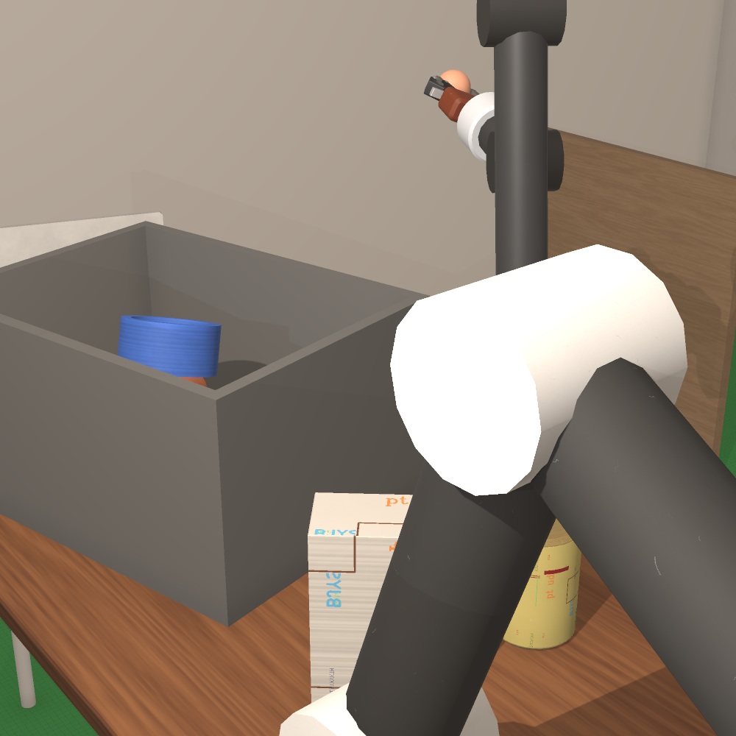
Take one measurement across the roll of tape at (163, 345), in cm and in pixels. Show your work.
Actual size: about 9.3 cm
Edges: (118, 342), (218, 350)
Size in the image = sqrt((218 - 118)^2 + (350 - 342)^2) = 100 px
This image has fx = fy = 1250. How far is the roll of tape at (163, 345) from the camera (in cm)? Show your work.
Depth = focal length * actual size / size in the image = 1250 * 9.3 / 100 = 116.2 cm
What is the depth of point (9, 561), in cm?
119.2
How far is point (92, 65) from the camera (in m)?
3.63
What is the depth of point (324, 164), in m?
3.99
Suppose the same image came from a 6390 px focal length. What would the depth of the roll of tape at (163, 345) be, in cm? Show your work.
Depth = focal length * actual size / size in the image = 6390 * 9.3 / 100 = 594.3 cm
